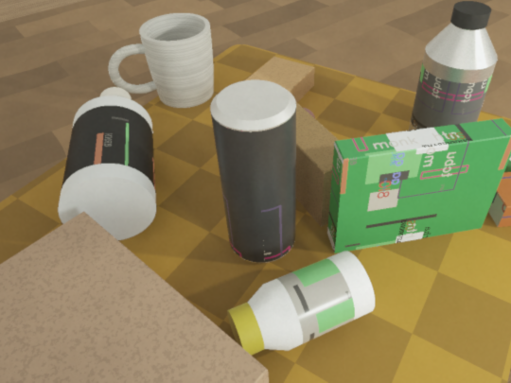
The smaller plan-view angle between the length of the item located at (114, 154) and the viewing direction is 8°.
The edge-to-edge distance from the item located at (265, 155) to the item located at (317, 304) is 3.0 cm.
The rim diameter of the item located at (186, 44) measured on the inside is 6.4 cm.
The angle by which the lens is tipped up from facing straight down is 45°.
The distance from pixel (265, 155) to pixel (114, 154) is 13.6 cm.
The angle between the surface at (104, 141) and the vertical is 84°.
